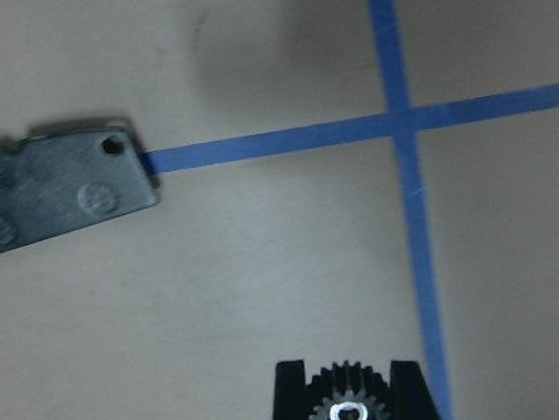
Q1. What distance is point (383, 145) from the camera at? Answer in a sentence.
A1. The camera is 9.8 inches from point (383, 145).

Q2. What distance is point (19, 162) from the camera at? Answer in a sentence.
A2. The camera is 9.4 inches from point (19, 162).

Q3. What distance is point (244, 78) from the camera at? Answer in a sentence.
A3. The camera is 9.3 inches from point (244, 78).

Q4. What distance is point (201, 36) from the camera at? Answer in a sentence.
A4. The camera is 9.1 inches from point (201, 36).

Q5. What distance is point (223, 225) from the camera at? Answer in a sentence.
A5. The camera is 10.4 inches from point (223, 225).

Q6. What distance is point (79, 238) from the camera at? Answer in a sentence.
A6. The camera is 10.4 inches from point (79, 238).

